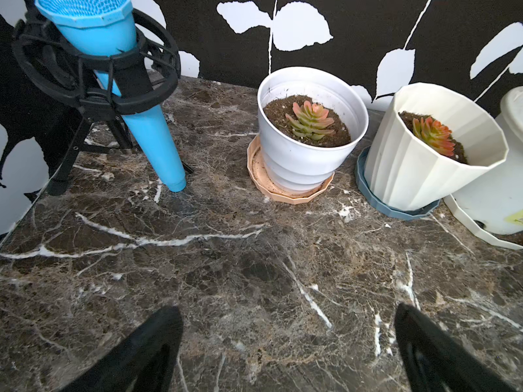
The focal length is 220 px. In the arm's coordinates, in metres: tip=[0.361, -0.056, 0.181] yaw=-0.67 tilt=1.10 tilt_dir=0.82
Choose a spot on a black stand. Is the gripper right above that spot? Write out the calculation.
Black stand: pixel (58, 68)
Going straight down, the gripper lands at: (264, 340)
Offset right in the picture ≈ -0.153 m
Offset up in the picture ≈ 0.132 m
Picture right, in the arm's axes = (cos(yaw), sin(yaw)) = (cos(-0.67), sin(-0.67)) = (0.784, -0.621)
Picture up, in the arm's axes = (-sin(yaw), cos(yaw)) = (0.621, 0.784)
Move = offset right × picture right + offset up × picture up = -0.153 × (0.784, -0.621) + 0.132 × (0.621, 0.784) = (-0.038, 0.199) m
Target = tip + move = (0.361, -0.056) + (-0.038, 0.199) = (0.323, 0.143) m
Length of the move = √((-0.038)² + 0.199²) = 0.203 m
Lined up (within 0.02 m)? 0.203 ≥ 0.02, so no
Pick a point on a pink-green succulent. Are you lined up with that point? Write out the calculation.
Pink-green succulent: pixel (311, 123)
Going straight down, the gripper lands at: (264, 340)
Offset right in the picture ≈ 0.039 m
Offset up in the picture ≈ 0.199 m
Picture right, in the arm's axes = (cos(yaw), sin(yaw)) = (cos(-0.67), sin(-0.67)) = (0.784, -0.621)
Picture up, in the arm's axes = (-sin(yaw), cos(yaw)) = (0.621, 0.784)
Move = offset right × picture right + offset up × picture up = 0.039 × (0.784, -0.621) + 0.199 × (0.621, 0.784) = (0.154, 0.132) m
Target = tip + move = (0.361, -0.056) + (0.154, 0.132) = (0.515, 0.076) m
Length of the move = √(0.154² + 0.132²) = 0.203 m
Lined up (within 0.02 m)? 0.203 ≥ 0.02, so no
